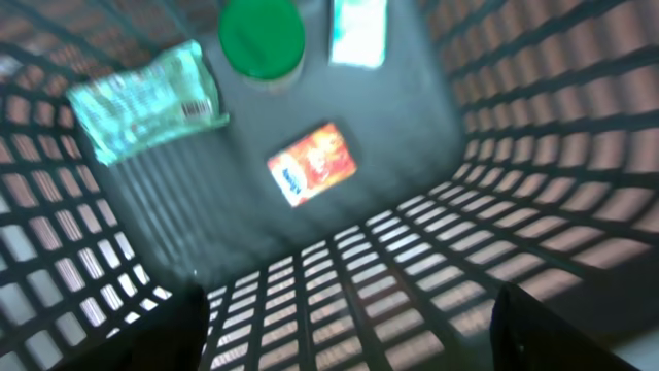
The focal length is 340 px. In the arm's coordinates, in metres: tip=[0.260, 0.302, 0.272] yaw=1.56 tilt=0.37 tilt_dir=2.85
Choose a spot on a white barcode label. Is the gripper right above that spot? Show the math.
White barcode label: pixel (196, 108)
Spot straight below the gripper: (303, 196)
Offset right in the image ~ -0.100 m
Offset up in the image ~ 0.083 m
Image right, in the arm's axes = (cos(yaw), sin(yaw)) = (cos(1.56), sin(1.56)) = (0.011, 1.000)
Image up, in the arm's axes = (-sin(yaw), cos(yaw)) = (-1.000, 0.011)
Move = offset right * image right + offset up * image up = -0.100 * (0.011, 1.000) + 0.083 * (-1.000, 0.011) = (-0.084, -0.099) m
Goal = tip + move = (0.260, 0.302) + (-0.084, -0.099) = (0.176, 0.203) m
Length of the move = sqrt((-0.084)**2 + (-0.099)**2) = 0.130 m
Lined up (within 0.02 m)? 0.130 >= 0.02, so no
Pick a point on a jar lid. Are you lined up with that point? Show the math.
Jar lid: pixel (262, 27)
Spot straight below the gripper: (303, 196)
Offset right in the image ~ -0.033 m
Offset up in the image ~ 0.137 m
Image right, in the arm's axes = (cos(yaw), sin(yaw)) = (cos(1.56), sin(1.56)) = (0.011, 1.000)
Image up, in the arm's axes = (-sin(yaw), cos(yaw)) = (-1.000, 0.011)
Move = offset right * image right + offset up * image up = -0.033 * (0.011, 1.000) + 0.137 * (-1.000, 0.011) = (-0.137, -0.031) m
Goal = tip + move = (0.260, 0.302) + (-0.137, -0.031) = (0.123, 0.271) m
Length of the move = sqrt((-0.137)**2 + (-0.031)**2) = 0.140 m
Lined up (within 0.02 m)? 0.140 >= 0.02, so no
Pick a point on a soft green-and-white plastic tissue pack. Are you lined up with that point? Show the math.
Soft green-and-white plastic tissue pack: pixel (149, 104)
Spot straight below the gripper: (303, 196)
Offset right in the image ~ -0.140 m
Offset up in the image ~ 0.085 m
Image right, in the arm's axes = (cos(yaw), sin(yaw)) = (cos(1.56), sin(1.56)) = (0.011, 1.000)
Image up, in the arm's axes = (-sin(yaw), cos(yaw)) = (-1.000, 0.011)
Move = offset right * image right + offset up * image up = -0.140 * (0.011, 1.000) + 0.085 * (-1.000, 0.011) = (-0.087, -0.139) m
Goal = tip + move = (0.260, 0.302) + (-0.087, -0.139) = (0.173, 0.163) m
Length of the move = sqrt((-0.087)**2 + (-0.139)**2) = 0.164 m
Lined up (within 0.02 m)? 0.164 >= 0.02, so no
